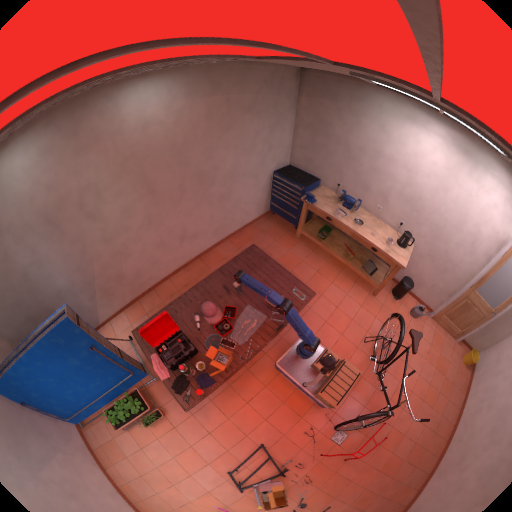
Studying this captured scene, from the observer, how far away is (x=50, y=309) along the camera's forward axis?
1.547 metres

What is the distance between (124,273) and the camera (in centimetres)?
228.4

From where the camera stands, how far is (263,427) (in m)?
1.772

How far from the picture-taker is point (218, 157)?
2347 millimetres

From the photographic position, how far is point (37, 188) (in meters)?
0.964

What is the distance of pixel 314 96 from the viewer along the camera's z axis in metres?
2.316

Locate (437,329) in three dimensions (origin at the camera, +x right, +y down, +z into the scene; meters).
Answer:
(3.169, 1.283, 2.439)

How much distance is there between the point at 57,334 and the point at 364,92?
162.57 inches

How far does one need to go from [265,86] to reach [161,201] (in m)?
1.983

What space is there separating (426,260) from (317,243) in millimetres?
1858

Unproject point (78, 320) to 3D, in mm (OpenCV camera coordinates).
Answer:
(-1509, 548, 1230)

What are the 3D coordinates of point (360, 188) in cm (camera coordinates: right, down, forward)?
(158.5, -102.4, 273.3)

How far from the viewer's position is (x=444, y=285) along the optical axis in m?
2.270

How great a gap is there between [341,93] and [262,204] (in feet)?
7.691

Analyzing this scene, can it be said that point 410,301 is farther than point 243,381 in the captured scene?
Yes

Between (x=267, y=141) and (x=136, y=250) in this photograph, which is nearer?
(x=136, y=250)

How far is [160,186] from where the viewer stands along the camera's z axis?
2016mm

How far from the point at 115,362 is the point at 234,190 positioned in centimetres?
271.2

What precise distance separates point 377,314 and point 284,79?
371.6cm

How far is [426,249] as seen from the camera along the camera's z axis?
2.325 metres

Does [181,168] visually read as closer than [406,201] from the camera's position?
Yes
